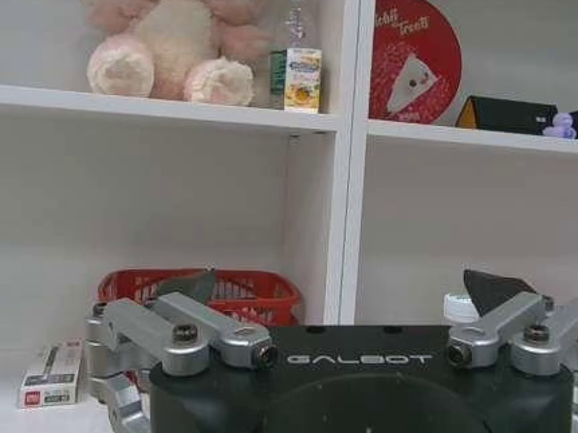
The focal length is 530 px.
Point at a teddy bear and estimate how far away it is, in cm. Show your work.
Location: (183, 42)
Edge pixels: (84, 6), (253, 21)
Apparent size = √((253 − 84)² + (21 − 6)²) = 170 px
Physical size ≈ 21.4 cm
Distance from the camera = focal length × physical size ÷ apparent size = 530 × 21.4 ÷ 170 = 66.7 cm
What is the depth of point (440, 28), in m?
0.785
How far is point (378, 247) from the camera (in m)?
0.839
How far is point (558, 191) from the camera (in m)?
0.938
